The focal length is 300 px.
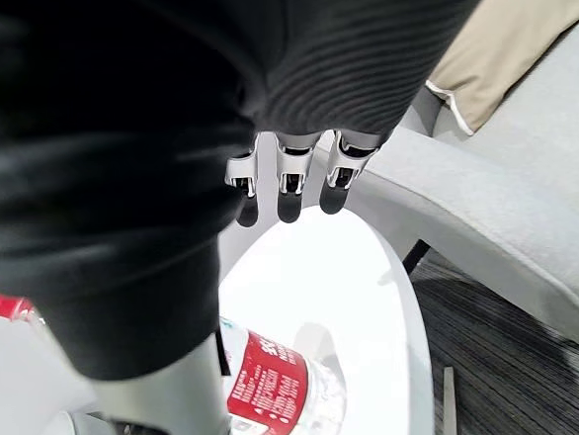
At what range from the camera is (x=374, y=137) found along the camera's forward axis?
94mm

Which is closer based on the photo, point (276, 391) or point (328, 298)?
point (276, 391)

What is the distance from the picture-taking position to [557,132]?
1.184ft

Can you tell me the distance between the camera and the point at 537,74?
0.43 meters

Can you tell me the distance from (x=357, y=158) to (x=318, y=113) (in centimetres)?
5.1

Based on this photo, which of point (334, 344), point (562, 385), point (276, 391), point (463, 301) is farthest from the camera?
point (463, 301)

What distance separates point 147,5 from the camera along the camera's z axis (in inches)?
1.35

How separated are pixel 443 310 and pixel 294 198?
788mm

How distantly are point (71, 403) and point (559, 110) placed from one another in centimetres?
107.9

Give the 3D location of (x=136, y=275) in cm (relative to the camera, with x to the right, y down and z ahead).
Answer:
(-2.3, 0.9, 4.3)

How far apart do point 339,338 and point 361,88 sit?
21.4cm

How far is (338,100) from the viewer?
0.216 feet

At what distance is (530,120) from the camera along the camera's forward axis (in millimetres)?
403

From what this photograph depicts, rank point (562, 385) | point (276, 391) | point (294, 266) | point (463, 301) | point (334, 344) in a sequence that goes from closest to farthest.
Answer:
point (276, 391) → point (334, 344) → point (294, 266) → point (562, 385) → point (463, 301)

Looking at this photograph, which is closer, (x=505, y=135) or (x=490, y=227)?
(x=490, y=227)

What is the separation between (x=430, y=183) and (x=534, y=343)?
54.4cm

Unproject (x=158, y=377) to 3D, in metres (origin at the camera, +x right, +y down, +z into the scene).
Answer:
(-0.024, 0.029, 0.051)

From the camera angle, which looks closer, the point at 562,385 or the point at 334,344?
the point at 334,344

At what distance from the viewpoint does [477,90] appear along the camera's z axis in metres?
0.46

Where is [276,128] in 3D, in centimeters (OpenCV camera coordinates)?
(-0.3, -2.2, 7.5)

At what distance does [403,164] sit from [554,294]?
17.2 cm

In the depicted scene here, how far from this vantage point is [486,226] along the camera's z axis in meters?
0.26

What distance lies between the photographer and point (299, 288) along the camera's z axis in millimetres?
334
